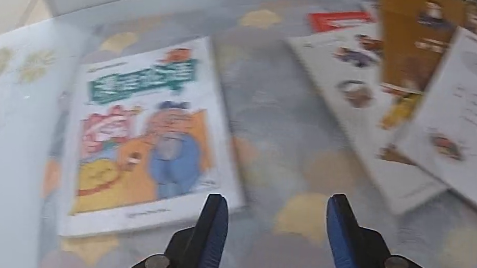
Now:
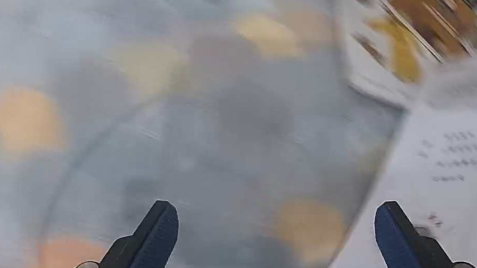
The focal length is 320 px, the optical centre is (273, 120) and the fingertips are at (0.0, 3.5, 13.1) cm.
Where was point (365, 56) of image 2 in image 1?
[396, 169]
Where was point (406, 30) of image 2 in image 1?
[415, 97]
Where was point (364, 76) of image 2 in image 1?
[403, 194]
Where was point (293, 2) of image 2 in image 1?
[314, 159]
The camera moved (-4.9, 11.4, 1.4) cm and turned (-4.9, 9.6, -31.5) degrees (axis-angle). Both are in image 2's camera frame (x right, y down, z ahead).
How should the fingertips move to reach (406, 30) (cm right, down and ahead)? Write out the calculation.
Match in image 1: (415, 97)
Lens distortion: too large to triangulate
Estimated depth ≈ 31.5 cm
Right of the camera ≈ 14.4 cm
Down from the camera ≈ -9.7 cm
Offset = (right, down, depth) − fingertips = (14.4, -9.7, 31.5) − (0.0, 3.5, 13.1) = (14.4, -13.2, 18.4) cm
Would closing now pinch that exact spot? no
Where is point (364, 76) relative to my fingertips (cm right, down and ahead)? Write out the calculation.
Match in image 1: (403, 194)
Lens distortion: too large to triangulate
Estimated depth ≈ 25.0 cm
Right of the camera ≈ 7.4 cm
Down from the camera ≈ -3.6 cm
Offset = (right, down, depth) − fingertips = (7.4, -3.6, 25.0) − (0.0, 3.5, 13.1) = (7.4, -7.1, 11.9) cm
Would closing now pinch that exact spot? no
